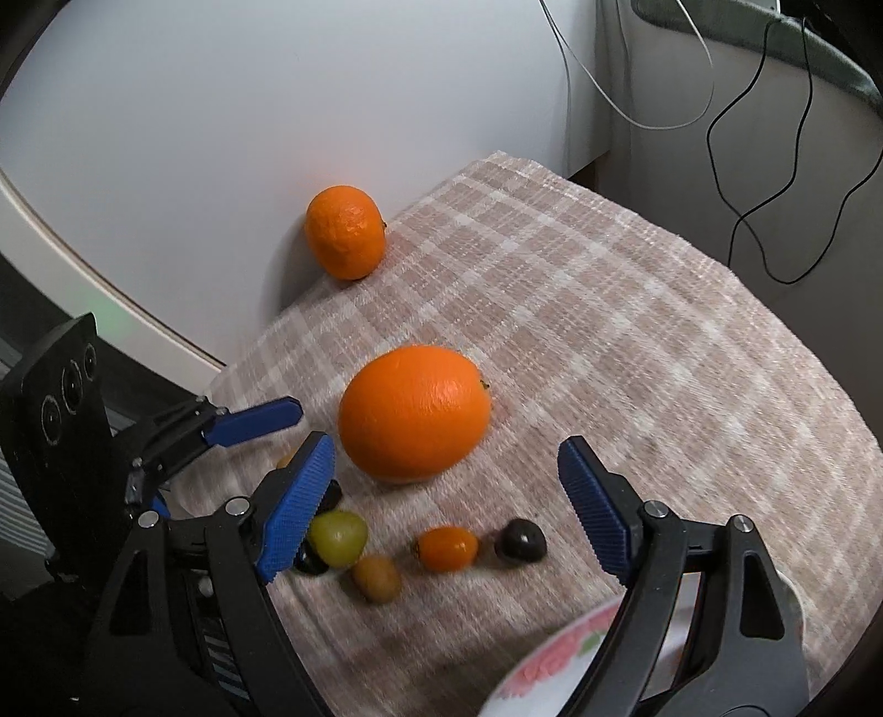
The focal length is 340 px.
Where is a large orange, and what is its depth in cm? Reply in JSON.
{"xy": [412, 414], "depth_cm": 14.0}
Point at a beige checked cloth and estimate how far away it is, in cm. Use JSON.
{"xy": [599, 327], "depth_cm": 18.7}
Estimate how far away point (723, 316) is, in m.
0.162
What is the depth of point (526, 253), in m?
0.227
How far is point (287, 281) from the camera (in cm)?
28.2
